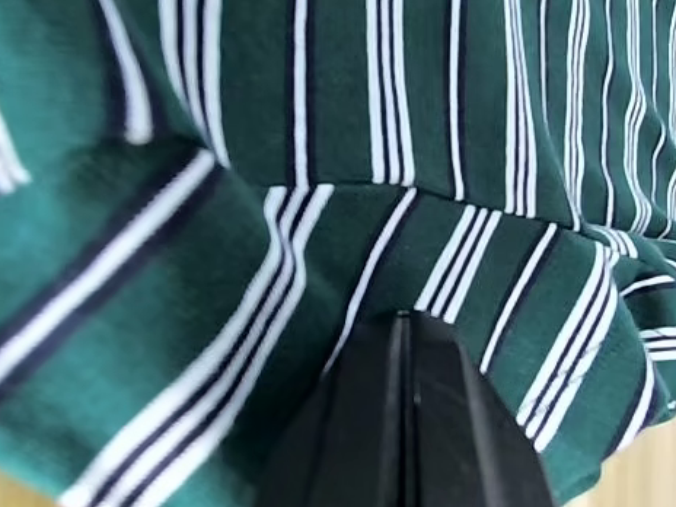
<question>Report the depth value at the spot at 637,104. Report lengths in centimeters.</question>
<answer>The distance from the camera to the spot at 637,104 is 18.0 cm.</answer>
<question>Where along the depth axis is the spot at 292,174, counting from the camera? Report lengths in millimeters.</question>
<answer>Relative to the camera, the spot at 292,174 sits at a depth of 96 mm.</answer>
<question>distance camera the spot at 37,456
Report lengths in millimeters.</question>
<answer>In camera coordinates, the spot at 37,456 has a depth of 73 mm.</answer>
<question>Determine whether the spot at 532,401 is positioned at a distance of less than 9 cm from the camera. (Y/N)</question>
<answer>N</answer>
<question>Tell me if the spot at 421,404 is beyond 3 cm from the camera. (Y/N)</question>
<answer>Y</answer>
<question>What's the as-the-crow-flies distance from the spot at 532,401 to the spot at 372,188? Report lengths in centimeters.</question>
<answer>The segment joining the spot at 532,401 and the spot at 372,188 has a length of 7.1 cm.</answer>
